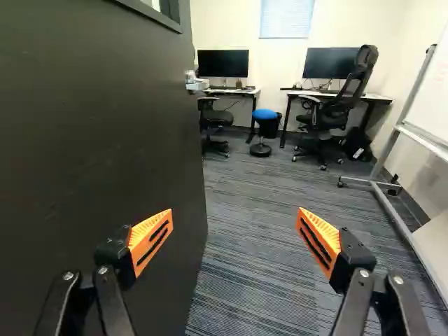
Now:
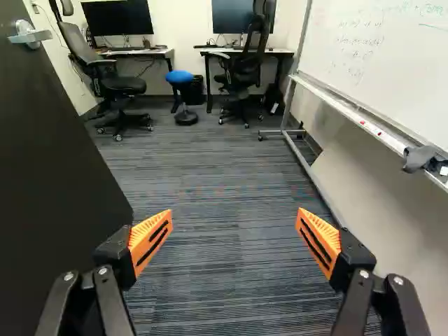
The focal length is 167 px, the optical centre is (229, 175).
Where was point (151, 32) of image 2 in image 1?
[246, 75]
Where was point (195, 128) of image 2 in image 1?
[268, 161]
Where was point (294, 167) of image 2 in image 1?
[386, 229]
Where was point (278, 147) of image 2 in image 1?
[364, 199]
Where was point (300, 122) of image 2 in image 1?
[394, 175]
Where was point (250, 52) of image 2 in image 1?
[343, 98]
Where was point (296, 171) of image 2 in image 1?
[389, 235]
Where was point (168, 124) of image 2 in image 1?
[243, 154]
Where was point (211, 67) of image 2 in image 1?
[292, 107]
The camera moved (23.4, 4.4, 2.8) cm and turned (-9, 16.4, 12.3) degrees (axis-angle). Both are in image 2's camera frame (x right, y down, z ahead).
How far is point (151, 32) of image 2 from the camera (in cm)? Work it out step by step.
In image 1: (246, 75)
Lens distortion: small
Corrected for the turn = (246, 75) rotated by (9, -16.4, -12.3) degrees = (169, 35)
Shift in x = 169 - 151 = 18 px
Pixels from centre = 169 - 229 = -60 px
Depth = (focal length * move right - pixels from centre * move ahead) / shift = (167 * 23.4 - (-60) * 2.8) / 18 = (3907.8 - (-168)) / 18 = 4075.8 / 18 = 226.4 cm
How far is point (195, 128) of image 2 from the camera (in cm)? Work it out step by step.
In image 1: (268, 161)
Lens distortion: small
Corrected for the turn = (268, 161) rotated by (9, -16.4, -12.3) degrees = (213, 132)
Shift in x = 213 - 195 = 18 px
Pixels from centre = 213 - 229 = -16 px
Depth = (focal length * move right - pixels from centre * move ahead) / shift = (167 * 23.4 - (-16) * 2.8) / 18 = (3907.8 - (-44.8)) / 18 = 3952.6 / 18 = 219.6 cm
